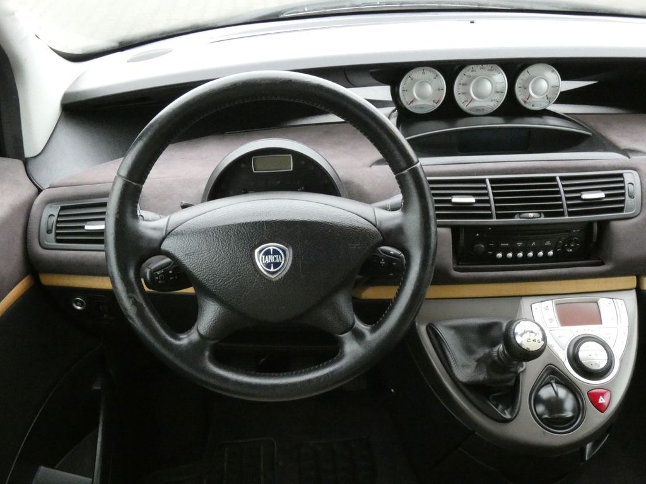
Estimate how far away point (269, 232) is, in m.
0.76
